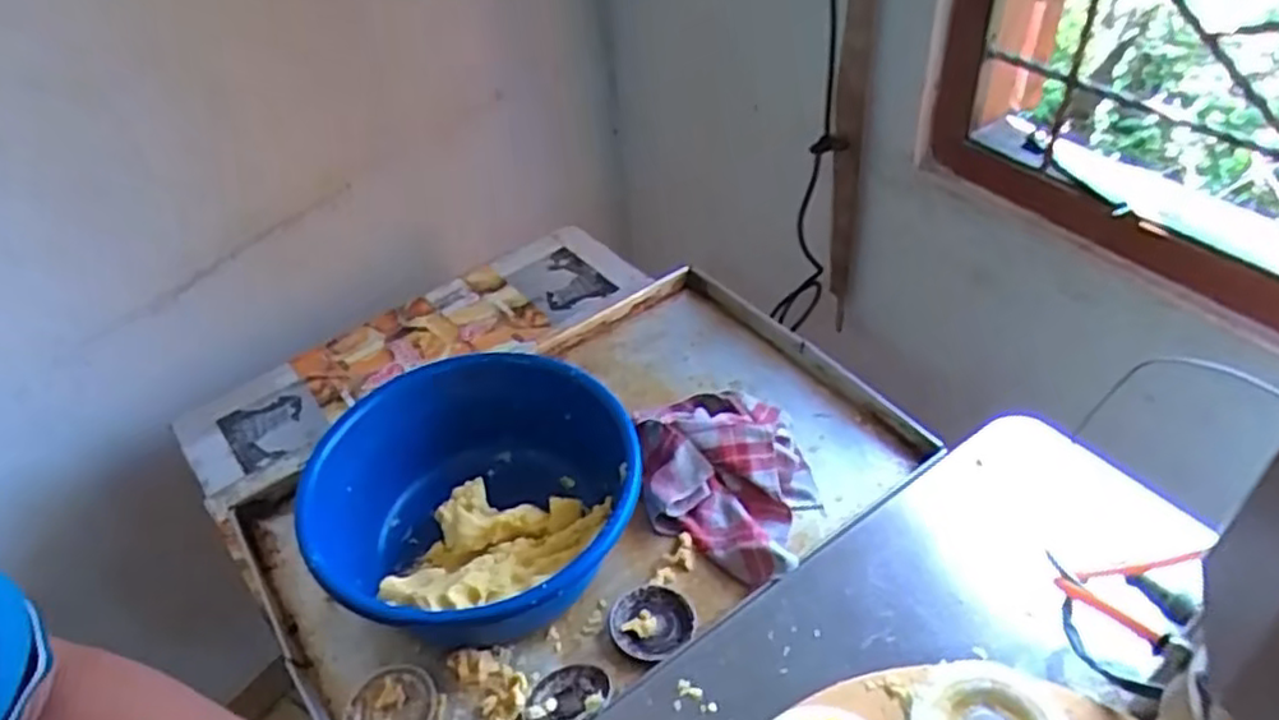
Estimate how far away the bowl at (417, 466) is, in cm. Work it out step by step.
Endpoints: (296, 498), (639, 498)
Actual size ≈ 32.1 cm
Size in pixels = 639 - 296 = 343 px
Focal length ≈ 820 px
Distance = focal length * actual size / size in pixels = 820 * 32.1 / 343 = 76.7 cm
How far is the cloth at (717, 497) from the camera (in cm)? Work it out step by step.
Endpoints: (740, 391), (742, 582)
Actual size ≈ 19.2 cm
Size in pixels = sqrt((742 - 740)^2 + (582 - 391)^2) = 191 px
Distance = focal length * actual size / size in pixels = 820 * 19.2 / 191 = 82.4 cm
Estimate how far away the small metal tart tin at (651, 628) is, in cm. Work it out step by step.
Endpoints: (606, 625), (696, 625)
Actual size ≈ 8.1 cm
Size in pixels = 696 - 606 = 90 px
Distance = focal length * actual size / size in pixels = 820 * 8.1 / 90 = 73.8 cm
